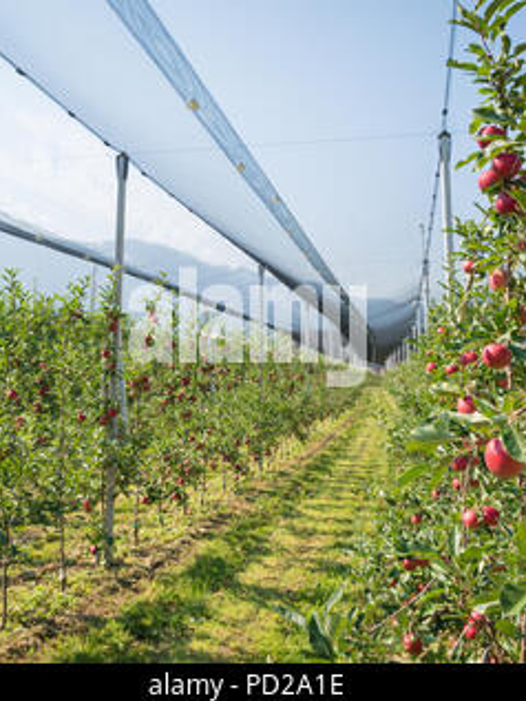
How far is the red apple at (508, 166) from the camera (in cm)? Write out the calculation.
Opposite edges: (491, 164), (522, 164)
True size ≈ 8.9 cm
Apparent size = 522 - 491 = 31 px
Focal length ≈ 450 px
Distance = focal length * true size / apparent size = 450 * 8.9 / 31 = 129.2 cm
